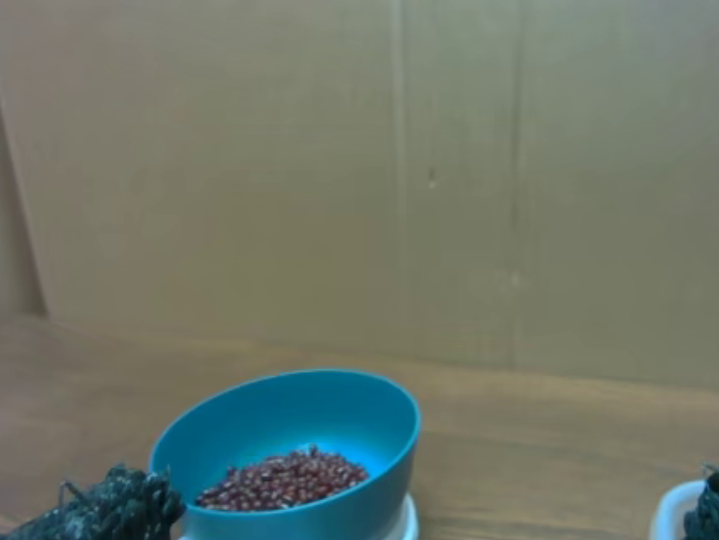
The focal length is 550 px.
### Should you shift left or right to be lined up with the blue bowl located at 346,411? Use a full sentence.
The blue bowl located at 346,411 lies to the gripper's left.

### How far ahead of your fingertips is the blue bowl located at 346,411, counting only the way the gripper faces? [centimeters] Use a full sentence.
Depth-wise, along the approach, the blue bowl located at 346,411 lies in front of the fingers by 27.3cm.

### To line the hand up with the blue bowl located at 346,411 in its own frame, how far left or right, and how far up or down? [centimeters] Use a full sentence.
Aligning the claw with the blue bowl located at 346,411 in the gripper's own frame takes 7.1cm left and 18.1cm down.

